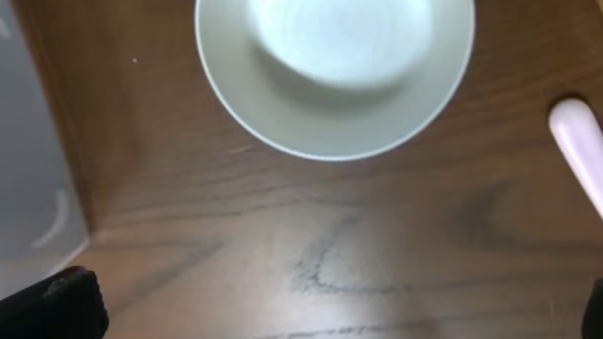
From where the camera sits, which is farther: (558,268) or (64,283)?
(558,268)

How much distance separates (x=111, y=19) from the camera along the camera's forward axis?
0.27 metres

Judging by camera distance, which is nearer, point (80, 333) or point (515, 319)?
point (80, 333)

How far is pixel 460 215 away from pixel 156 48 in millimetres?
187

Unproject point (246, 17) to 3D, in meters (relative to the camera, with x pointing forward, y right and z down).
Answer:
(0.252, -0.028, -0.077)

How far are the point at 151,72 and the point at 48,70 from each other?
0.193ft

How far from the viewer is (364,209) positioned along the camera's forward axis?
0.911ft

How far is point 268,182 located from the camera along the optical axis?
282 millimetres

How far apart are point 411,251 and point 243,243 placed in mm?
94

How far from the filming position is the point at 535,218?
0.27 metres

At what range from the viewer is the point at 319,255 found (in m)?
0.29

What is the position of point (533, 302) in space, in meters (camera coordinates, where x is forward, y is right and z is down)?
(0.277, 0.129, 0.074)

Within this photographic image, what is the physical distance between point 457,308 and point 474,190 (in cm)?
6.9

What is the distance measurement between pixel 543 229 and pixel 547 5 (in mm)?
118

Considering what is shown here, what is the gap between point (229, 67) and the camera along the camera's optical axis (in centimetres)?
23.8

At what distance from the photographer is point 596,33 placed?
238 millimetres

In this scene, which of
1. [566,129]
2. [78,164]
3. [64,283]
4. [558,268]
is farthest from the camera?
[78,164]

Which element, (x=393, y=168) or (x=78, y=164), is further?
(x=78, y=164)

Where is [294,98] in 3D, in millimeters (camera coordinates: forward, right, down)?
(263, -3, -37)

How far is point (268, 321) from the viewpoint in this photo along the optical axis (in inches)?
11.90

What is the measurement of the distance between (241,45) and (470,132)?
0.13 metres

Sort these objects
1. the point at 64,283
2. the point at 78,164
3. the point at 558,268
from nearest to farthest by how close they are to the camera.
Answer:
the point at 64,283, the point at 558,268, the point at 78,164

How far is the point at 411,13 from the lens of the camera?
247 mm
